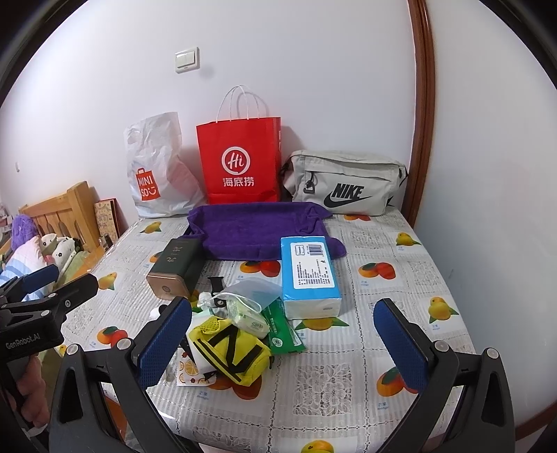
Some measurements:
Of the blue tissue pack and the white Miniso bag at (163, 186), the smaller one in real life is the blue tissue pack.
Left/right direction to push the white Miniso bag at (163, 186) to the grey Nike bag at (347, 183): right.
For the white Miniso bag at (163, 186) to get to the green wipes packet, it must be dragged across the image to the right.
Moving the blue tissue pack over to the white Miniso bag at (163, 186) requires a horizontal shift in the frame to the left.
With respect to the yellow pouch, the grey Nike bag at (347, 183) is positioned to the right in the frame.
